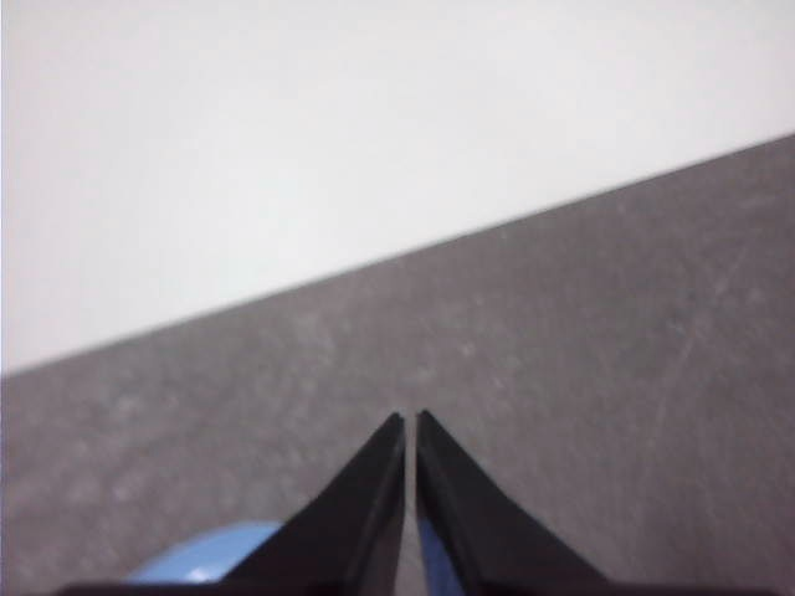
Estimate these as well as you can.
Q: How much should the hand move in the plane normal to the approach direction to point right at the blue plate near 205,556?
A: The in-plane displacement from the gripper axis to the blue plate near 205,556 amounts to 5.1 in left and 8.5 in down.
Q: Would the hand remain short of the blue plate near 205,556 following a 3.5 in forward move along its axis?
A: Yes
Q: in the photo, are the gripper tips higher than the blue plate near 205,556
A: Yes.
